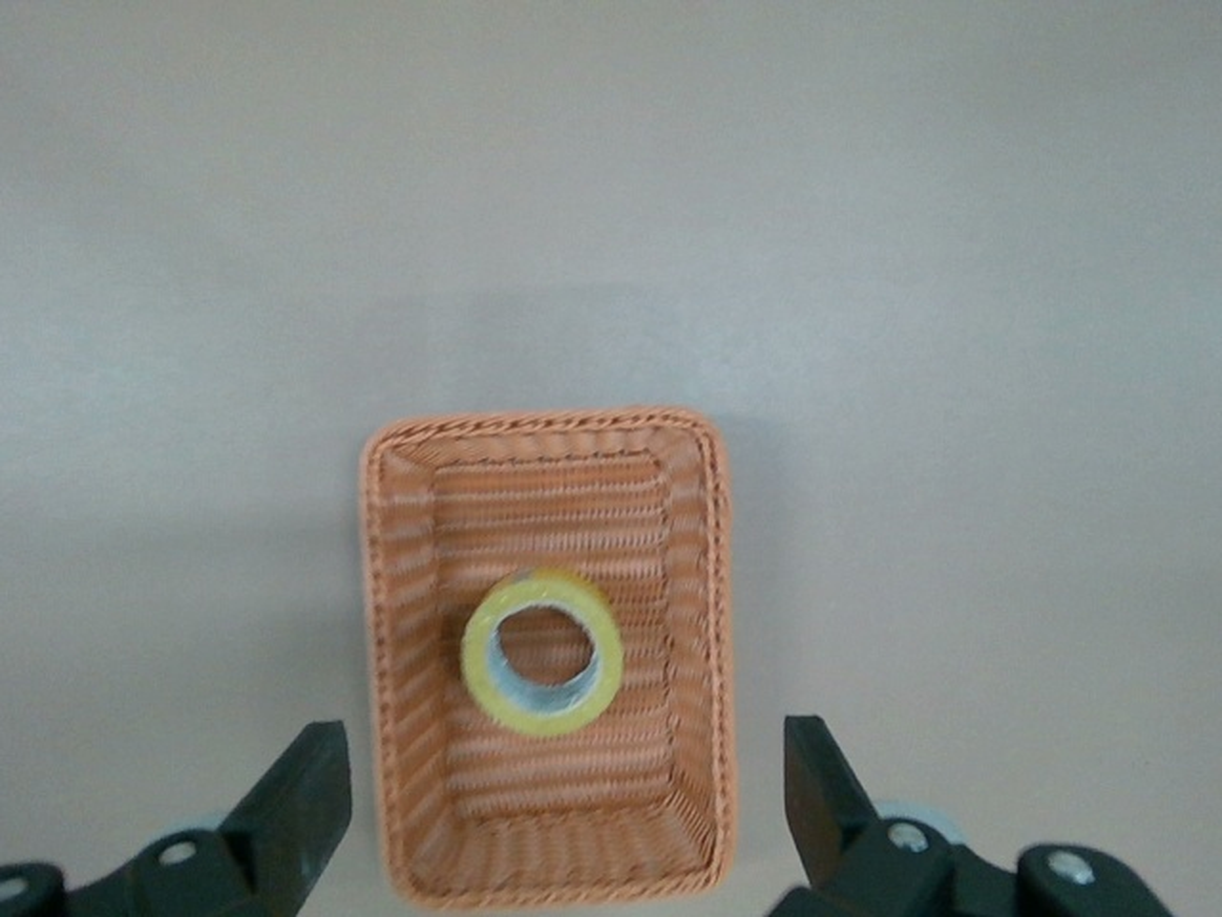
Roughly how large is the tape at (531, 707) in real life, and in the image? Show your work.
True size ≈ 11.5 cm
Opposite edges: (542, 568), (542, 734)
Apparent size = 734 - 568 = 166 px
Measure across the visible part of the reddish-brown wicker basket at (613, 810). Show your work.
True size ≈ 24.3 cm
Opposite edges: (372, 665), (731, 652)
Apparent size = sqrt((731 - 372)^2 + (665 - 652)^2) = 359 px
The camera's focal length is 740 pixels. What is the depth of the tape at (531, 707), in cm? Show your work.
Distance = focal length * true size / apparent size = 740 * 11.5 / 166 = 51.3 cm
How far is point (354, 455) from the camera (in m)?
0.55
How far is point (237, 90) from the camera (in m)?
0.53
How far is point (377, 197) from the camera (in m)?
0.54
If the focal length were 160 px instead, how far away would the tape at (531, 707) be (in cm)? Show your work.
Distance = focal length * true size / apparent size = 160 * 11.5 / 166 = 11.1 cm
